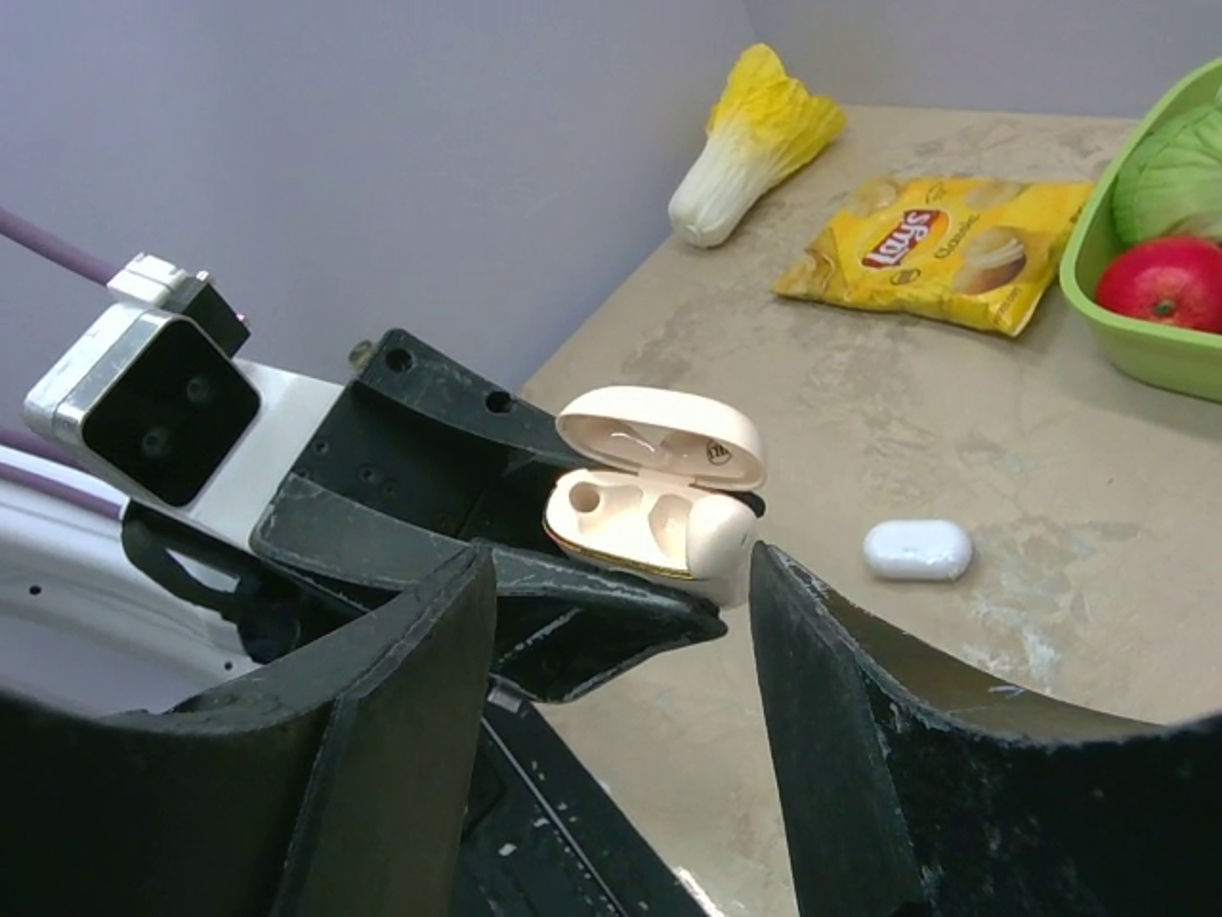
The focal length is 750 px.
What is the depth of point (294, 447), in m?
0.215
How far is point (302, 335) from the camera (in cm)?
71.2
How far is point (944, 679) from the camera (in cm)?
8.0
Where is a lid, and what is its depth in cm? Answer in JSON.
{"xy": [631, 428], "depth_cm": 17.5}
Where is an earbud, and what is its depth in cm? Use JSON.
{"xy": [718, 524], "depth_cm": 15.9}
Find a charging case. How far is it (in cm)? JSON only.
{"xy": [652, 516], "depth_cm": 17.4}
